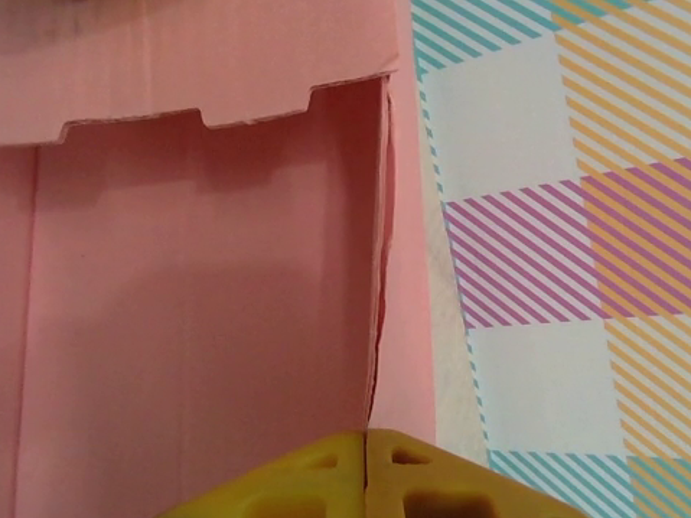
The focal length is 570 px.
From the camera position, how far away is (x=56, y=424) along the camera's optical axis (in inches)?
5.51

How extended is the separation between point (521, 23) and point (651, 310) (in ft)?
0.609

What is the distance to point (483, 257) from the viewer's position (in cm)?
37.4

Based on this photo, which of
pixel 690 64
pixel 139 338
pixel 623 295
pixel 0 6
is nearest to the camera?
pixel 0 6

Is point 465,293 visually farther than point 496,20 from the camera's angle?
Yes

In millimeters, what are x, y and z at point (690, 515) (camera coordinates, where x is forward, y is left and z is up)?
(331, -204, -152)

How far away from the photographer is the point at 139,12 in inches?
3.92

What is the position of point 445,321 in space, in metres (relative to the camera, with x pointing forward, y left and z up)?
(0.339, -0.060, -0.037)

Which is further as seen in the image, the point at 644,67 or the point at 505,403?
the point at 505,403

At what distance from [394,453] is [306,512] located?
0.053 feet

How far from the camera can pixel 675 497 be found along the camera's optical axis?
0.334m

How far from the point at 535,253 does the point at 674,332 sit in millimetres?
89

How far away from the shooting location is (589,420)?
35.6 centimetres

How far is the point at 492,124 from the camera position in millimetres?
355

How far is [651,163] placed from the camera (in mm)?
310

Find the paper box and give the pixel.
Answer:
(189, 306)

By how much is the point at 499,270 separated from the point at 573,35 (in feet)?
0.486

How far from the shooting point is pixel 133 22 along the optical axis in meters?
0.099
